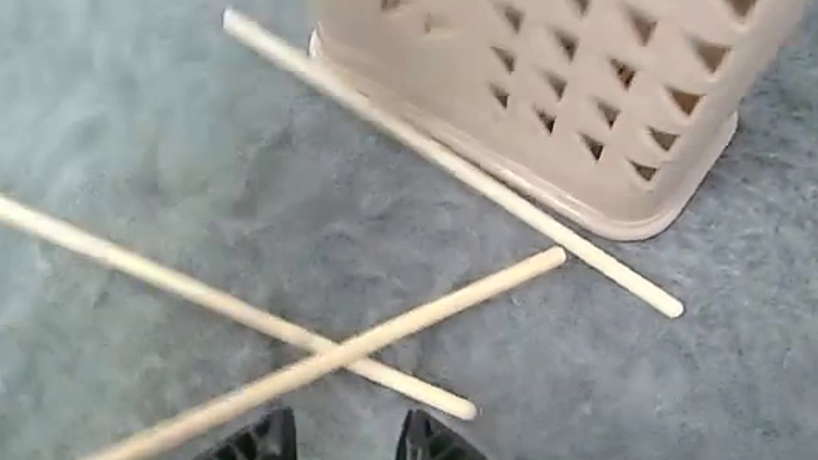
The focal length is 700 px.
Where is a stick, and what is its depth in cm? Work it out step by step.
Pixel: (285, 56)
Edges: (225, 18), (683, 311)
Size in the image = √((683 - 225)² + (311 - 18)²) = 544 px
Physical size ≈ 19.3 cm
Depth = focal length × physical size / size in the image = 700 × 19.3 / 544 = 24.8 cm
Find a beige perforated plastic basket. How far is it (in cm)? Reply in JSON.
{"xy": [587, 72], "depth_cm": 16.8}
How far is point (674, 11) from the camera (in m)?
0.139
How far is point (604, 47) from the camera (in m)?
0.158
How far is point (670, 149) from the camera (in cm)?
17.3
